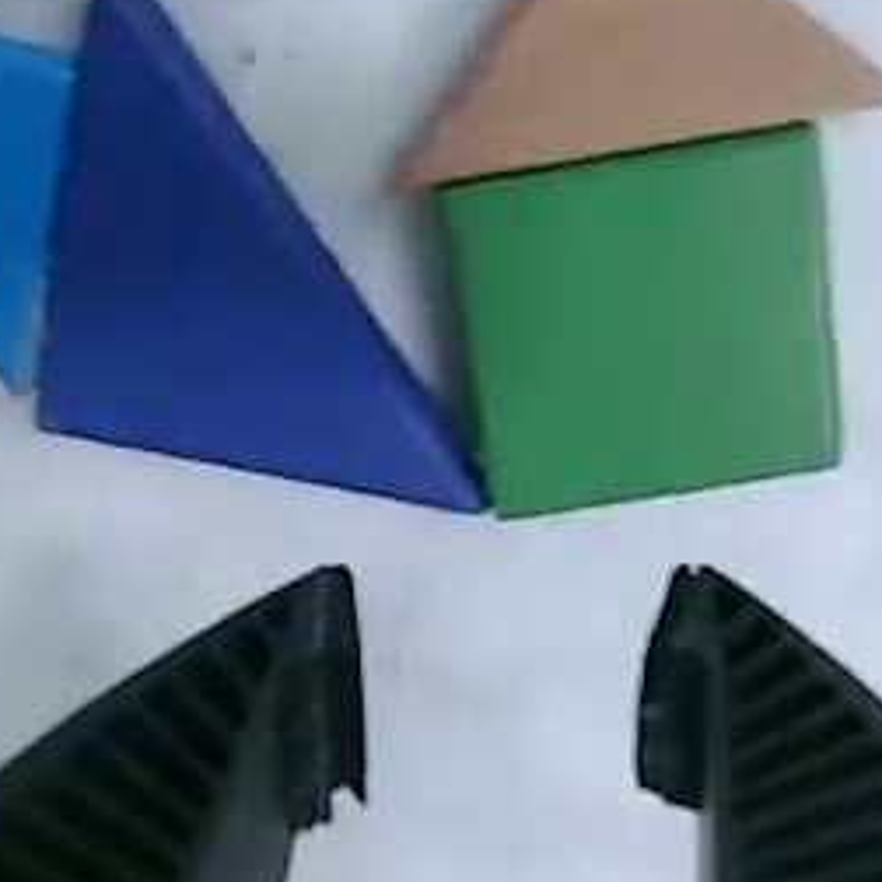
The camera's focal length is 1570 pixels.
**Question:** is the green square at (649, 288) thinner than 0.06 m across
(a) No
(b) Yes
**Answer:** b

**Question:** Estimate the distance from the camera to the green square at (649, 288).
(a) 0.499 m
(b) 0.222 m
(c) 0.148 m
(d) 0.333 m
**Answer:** c

